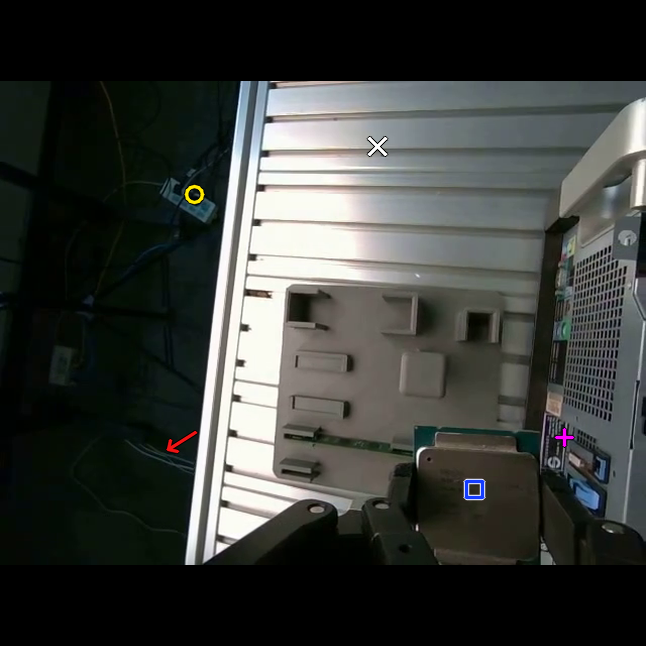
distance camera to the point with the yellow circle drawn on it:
4.5 feet
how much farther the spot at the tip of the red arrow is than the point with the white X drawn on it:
3.1 feet
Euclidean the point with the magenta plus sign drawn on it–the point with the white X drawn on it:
1.0 feet
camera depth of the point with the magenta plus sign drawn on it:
0.9 feet
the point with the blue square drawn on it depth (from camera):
0.5 feet
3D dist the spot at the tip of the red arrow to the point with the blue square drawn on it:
4.4 feet
